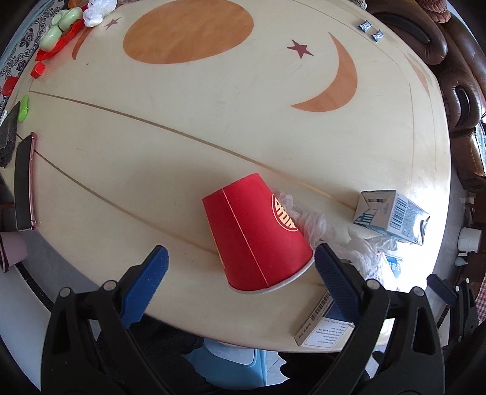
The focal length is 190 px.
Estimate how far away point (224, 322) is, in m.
0.184
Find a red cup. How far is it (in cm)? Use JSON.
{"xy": [264, 252], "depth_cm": 13.1}
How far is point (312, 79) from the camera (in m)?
0.199
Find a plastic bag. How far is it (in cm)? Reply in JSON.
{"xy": [361, 251], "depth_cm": 13.2}
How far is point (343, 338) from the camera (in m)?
0.200
